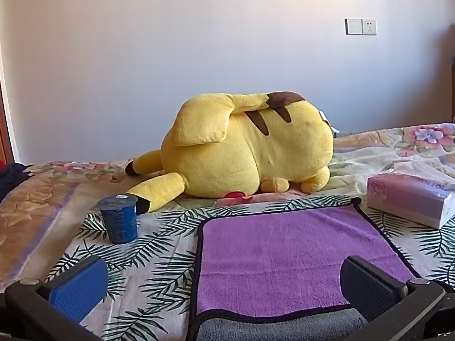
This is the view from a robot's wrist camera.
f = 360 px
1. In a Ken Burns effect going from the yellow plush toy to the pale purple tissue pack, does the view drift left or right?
right
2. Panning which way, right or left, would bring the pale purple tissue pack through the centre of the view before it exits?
right
